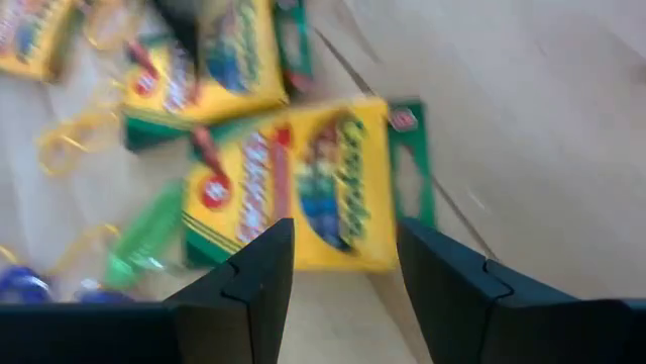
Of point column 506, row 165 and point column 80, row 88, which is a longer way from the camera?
Point column 80, row 88 lies farther out.
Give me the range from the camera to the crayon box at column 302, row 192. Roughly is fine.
I'd say 6 inches.
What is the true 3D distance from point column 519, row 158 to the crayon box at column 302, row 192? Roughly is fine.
Straight line: 3 inches.
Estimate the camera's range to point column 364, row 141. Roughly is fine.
Maybe 5 inches.
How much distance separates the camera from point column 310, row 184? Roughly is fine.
It's about 6 inches away.
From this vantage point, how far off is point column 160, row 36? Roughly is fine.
I'd estimate 8 inches.
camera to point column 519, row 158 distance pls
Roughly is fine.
That's 5 inches.
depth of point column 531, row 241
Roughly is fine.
The depth is 5 inches.
